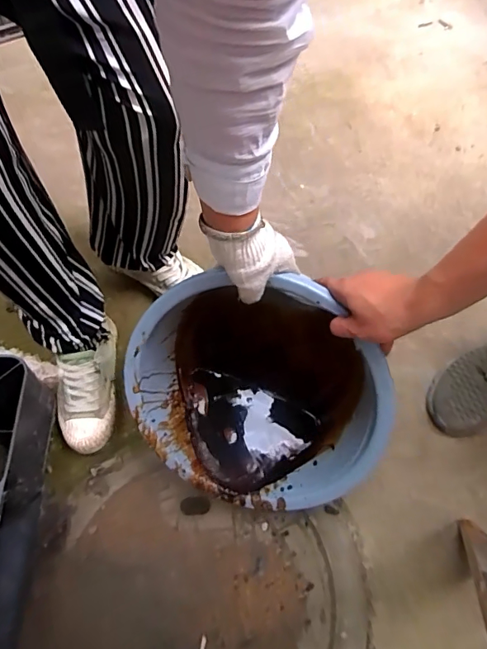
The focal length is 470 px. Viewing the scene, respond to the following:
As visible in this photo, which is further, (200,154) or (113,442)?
(113,442)

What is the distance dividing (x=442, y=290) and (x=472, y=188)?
0.731 metres

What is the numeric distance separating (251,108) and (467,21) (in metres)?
1.344

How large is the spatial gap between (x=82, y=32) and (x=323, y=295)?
1.142 feet

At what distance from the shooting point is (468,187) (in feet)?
3.326

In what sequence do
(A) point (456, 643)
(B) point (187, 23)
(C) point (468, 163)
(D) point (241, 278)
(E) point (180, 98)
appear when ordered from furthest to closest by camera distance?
(C) point (468, 163) > (A) point (456, 643) > (D) point (241, 278) > (E) point (180, 98) > (B) point (187, 23)

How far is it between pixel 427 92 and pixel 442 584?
1.090 metres

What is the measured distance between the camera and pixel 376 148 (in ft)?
3.500

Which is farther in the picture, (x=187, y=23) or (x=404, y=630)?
(x=404, y=630)

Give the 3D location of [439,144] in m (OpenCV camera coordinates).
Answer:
(0.456, -0.418, 1.088)

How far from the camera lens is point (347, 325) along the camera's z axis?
504mm

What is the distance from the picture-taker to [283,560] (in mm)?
707

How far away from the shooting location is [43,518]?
2.320ft

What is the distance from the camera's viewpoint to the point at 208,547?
71.5cm

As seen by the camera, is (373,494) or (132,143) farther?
(373,494)

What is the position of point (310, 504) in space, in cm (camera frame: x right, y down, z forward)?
(9.2, 24.6, 64.2)

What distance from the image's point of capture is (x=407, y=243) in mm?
961

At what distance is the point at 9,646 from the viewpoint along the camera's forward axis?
627 millimetres

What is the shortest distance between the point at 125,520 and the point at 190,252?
488 mm

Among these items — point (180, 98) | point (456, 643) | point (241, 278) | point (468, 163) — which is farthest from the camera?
point (468, 163)

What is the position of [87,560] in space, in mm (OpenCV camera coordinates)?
(-233, 352, 697)

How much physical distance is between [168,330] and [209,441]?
18.7cm

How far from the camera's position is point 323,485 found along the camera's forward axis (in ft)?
2.097
